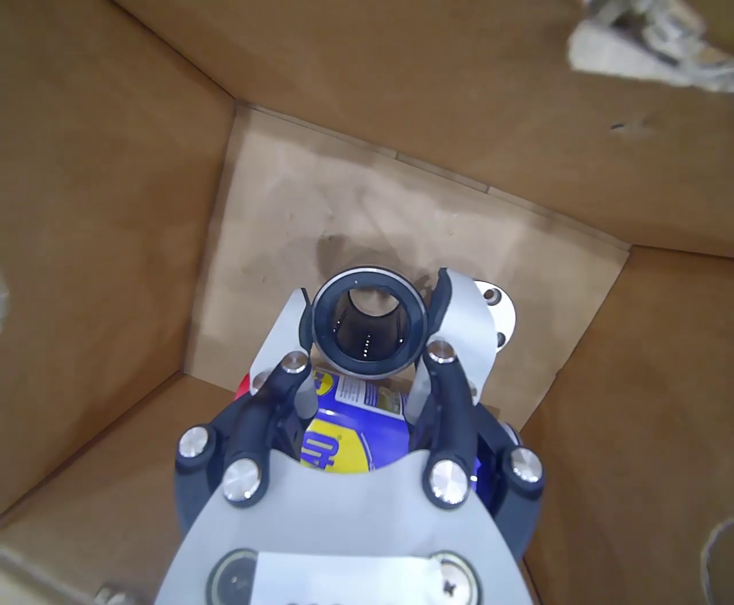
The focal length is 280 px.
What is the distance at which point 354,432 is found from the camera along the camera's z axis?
16.0 centimetres

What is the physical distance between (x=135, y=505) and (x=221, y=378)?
4.08 inches

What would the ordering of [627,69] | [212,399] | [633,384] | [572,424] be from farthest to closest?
[212,399]
[572,424]
[633,384]
[627,69]

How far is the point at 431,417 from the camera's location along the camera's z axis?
75mm

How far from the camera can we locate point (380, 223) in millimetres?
184

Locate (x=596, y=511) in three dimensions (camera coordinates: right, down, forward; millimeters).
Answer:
(135, 124, 138)

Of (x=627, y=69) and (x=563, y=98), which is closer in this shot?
(x=627, y=69)

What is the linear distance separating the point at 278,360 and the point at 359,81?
0.343 feet

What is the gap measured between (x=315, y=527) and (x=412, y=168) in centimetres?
18.0

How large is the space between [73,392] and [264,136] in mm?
180

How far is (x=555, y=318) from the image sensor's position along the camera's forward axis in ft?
0.629

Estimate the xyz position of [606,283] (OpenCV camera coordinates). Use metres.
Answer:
(0.175, -0.006, 0.182)

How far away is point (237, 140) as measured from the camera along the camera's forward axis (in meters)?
0.178

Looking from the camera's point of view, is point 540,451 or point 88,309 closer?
point 88,309

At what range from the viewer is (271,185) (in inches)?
7.24

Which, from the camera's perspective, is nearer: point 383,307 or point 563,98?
point 563,98

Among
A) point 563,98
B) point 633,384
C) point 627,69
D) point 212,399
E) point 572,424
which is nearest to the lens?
point 627,69

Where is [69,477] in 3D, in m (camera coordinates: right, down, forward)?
(-0.151, 0.097, 0.128)

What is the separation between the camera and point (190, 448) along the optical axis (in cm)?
6.9

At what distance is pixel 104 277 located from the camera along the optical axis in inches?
5.00

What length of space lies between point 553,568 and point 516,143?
0.773 ft

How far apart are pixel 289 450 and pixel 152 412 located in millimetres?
166

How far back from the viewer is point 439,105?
96mm
